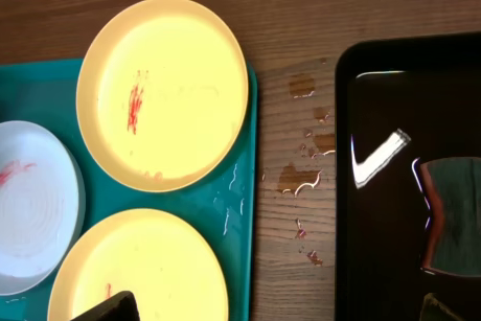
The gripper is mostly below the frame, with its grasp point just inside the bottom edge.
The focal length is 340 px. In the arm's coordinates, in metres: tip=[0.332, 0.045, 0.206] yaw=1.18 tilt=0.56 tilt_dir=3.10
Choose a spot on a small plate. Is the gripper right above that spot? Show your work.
Small plate: pixel (14, 183)
Where the gripper would land: (328, 248)
Error right in the image ≈ -0.356 m
Error up in the image ≈ 0.063 m
Image right, in the arm's axes = (cos(yaw), sin(yaw)) = (cos(1.18), sin(1.18)) = (0.381, 0.925)
Image up, in the arm's axes = (-sin(yaw), cos(yaw)) = (-0.925, 0.381)
Move = error right × image right + error up × image up = -0.356 × (0.381, 0.925) + 0.063 × (-0.925, 0.381) = (-0.194, -0.305) m
Goal = tip + move = (0.332, 0.045) + (-0.194, -0.305) = (0.138, -0.260) m
Length of the move = √((-0.194)² + (-0.305)²) = 0.361 m
Lined up (within 0.02 m)? 0.361 ≥ 0.02, so no
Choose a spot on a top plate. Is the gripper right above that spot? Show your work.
Top plate: pixel (162, 94)
Where the gripper would land: (328, 248)
Error right in the image ≈ -0.165 m
Error up in the image ≈ 0.151 m
Image right, in the arm's axes = (cos(yaw), sin(yaw)) = (cos(1.18), sin(1.18)) = (0.381, 0.925)
Image up, in the arm's axes = (-sin(yaw), cos(yaw)) = (-0.925, 0.381)
Move = error right × image right + error up × image up = -0.165 × (0.381, 0.925) + 0.151 × (-0.925, 0.381) = (-0.203, -0.095) m
Goal = tip + move = (0.332, 0.045) + (-0.203, -0.095) = (0.129, -0.050) m
Length of the move = √((-0.203)² + (-0.095)²) = 0.224 m
Lined up (within 0.02 m)? 0.224 ≥ 0.02, so no
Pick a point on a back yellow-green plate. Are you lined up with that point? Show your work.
Back yellow-green plate: pixel (141, 254)
Where the gripper would land: (328, 248)
Error right in the image ≈ -0.182 m
Error up in the image ≈ -0.011 m
Image right, in the arm's axes = (cos(yaw), sin(yaw)) = (cos(1.18), sin(1.18)) = (0.381, 0.925)
Image up, in the arm's axes = (-sin(yaw), cos(yaw)) = (-0.925, 0.381)
Move = error right × image right + error up × image up = -0.182 × (0.381, 0.925) + (-0.011) × (-0.925, 0.381) = (-0.059, -0.173) m
Goal = tip + move = (0.332, 0.045) + (-0.059, -0.173) = (0.273, -0.128) m
Length of the move = √((-0.059)² + (-0.173)²) = 0.183 m
Lined up (within 0.02 m)? 0.183 ≥ 0.02, so no
